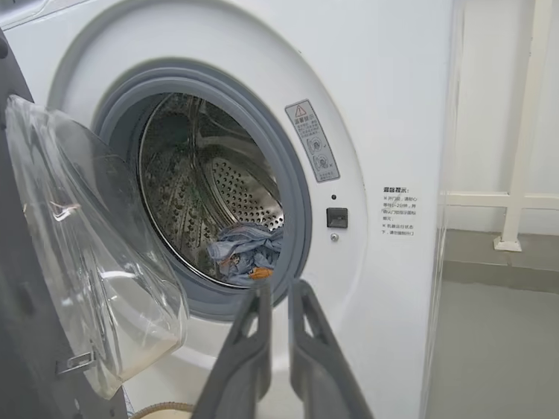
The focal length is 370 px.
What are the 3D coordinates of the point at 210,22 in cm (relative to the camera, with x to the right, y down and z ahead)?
(-6.6, -17.8, 35.7)

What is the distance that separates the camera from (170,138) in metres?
0.69

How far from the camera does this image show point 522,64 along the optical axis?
0.93 meters

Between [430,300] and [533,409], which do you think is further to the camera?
[533,409]

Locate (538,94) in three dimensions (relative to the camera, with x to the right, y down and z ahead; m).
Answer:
(0.636, -0.281, 0.918)

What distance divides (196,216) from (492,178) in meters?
0.84

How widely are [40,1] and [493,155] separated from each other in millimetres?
1067

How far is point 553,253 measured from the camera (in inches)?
41.28

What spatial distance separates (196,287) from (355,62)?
37.4 centimetres

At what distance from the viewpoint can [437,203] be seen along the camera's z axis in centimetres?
31.9

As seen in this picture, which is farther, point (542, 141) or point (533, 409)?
point (542, 141)

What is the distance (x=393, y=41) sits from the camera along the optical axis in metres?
0.29

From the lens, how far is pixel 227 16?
0.35 meters

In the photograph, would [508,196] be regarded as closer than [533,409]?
No

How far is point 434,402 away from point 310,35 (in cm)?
67.7

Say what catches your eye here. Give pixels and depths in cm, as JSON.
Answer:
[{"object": "white railing", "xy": [527, 111], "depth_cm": 93.9}]

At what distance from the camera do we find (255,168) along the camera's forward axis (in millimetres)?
741

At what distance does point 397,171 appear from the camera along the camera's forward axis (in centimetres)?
32.1
